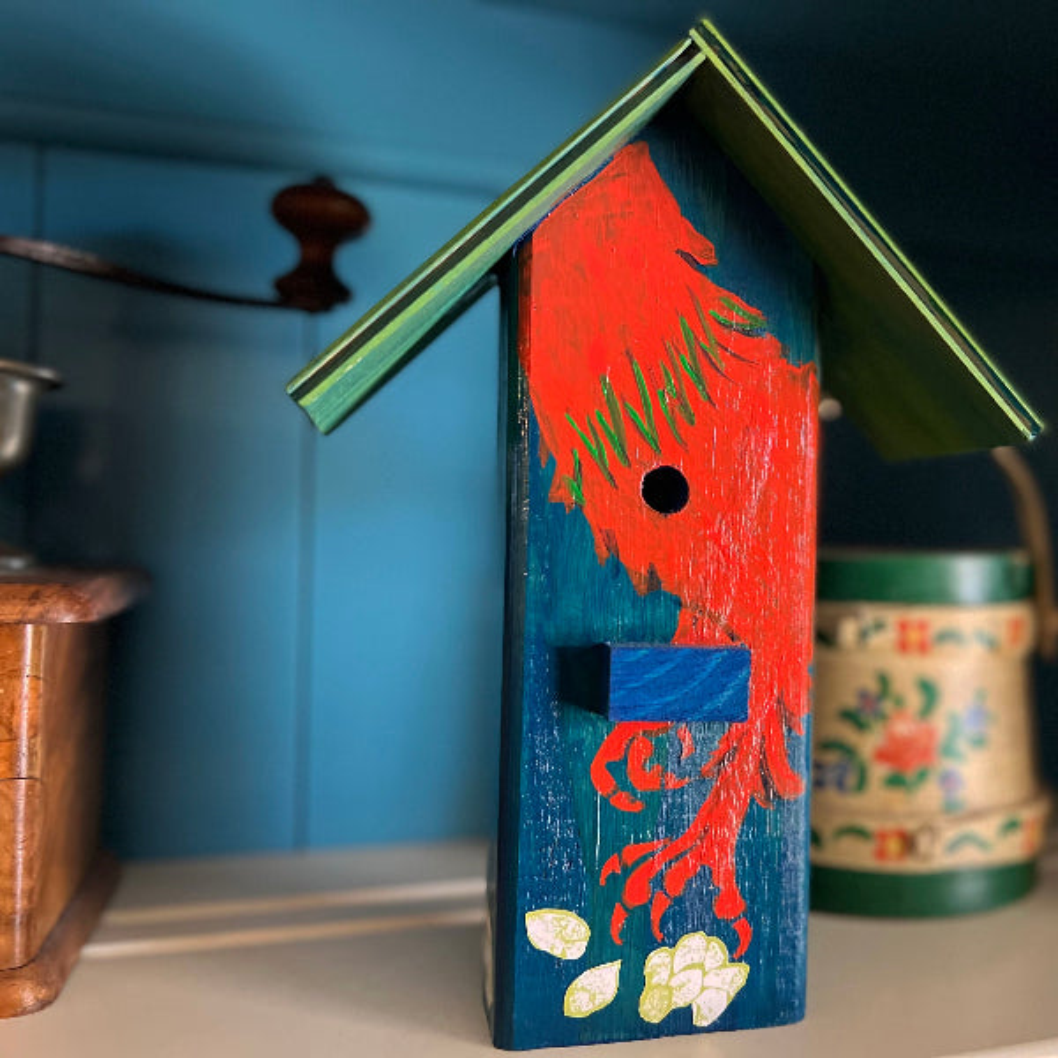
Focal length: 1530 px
Operator: Give the depth of the wooden canister relative to the camera. Give it in inches. Roughly is fine.
Robot: 23 inches
Operator: Depth comparison between the surface at x=205, y=833 and the surface at x=381, y=330: which is farther?
Robot: the surface at x=205, y=833
Operator: What's the range from the camera to the surface at x=362, y=466 in inches? Roughly is fine.
Robot: 27 inches
Operator: What's the depth of the wooden birdhouse in this frame in inches? Roughly is fine.
Robot: 19 inches
Operator: Along the viewing direction, how far away is the surface at x=963, y=96 in inches? Roughly is fine.
Robot: 30 inches
